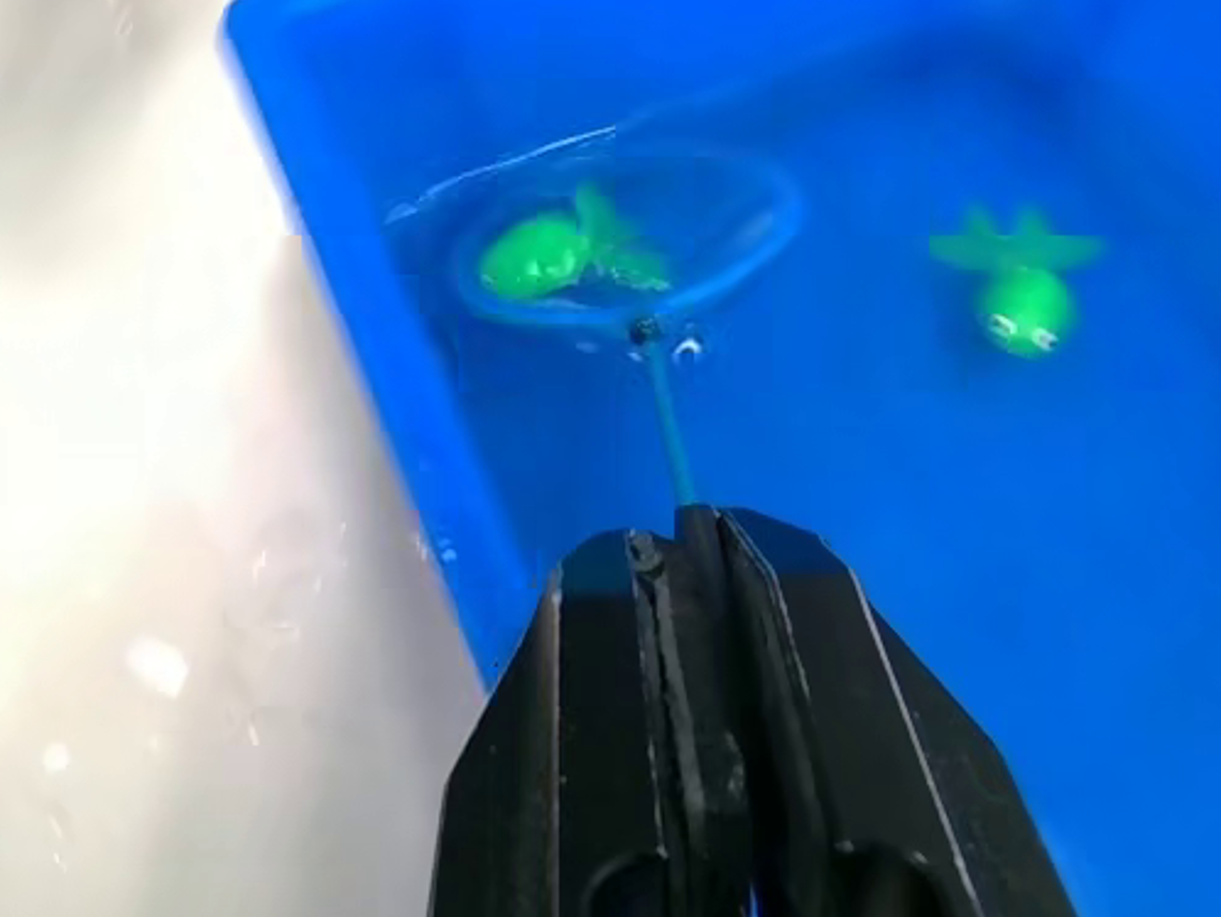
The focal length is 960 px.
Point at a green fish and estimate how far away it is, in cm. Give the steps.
Location: (1026, 312)
Endpoints: (933, 238), (1072, 305)
Apparent size = sqrt((1072 - 933)**2 + (305 - 238)**2) = 154 px
True size ~ 3.2 cm
Depth = focal length * true size / apparent size = 960 * 3.2 / 154 = 19.9 cm
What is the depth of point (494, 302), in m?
0.195
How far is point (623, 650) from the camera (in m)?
0.069
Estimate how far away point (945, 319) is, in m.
0.197
